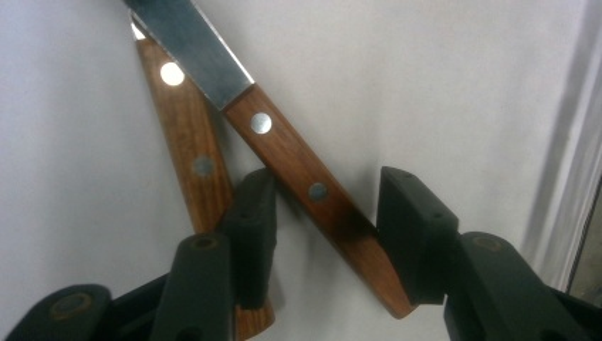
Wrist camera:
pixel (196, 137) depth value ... 94mm.
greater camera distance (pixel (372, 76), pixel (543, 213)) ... Pixel (543, 213).
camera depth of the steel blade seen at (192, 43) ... 86mm.
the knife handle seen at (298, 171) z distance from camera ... 101mm.
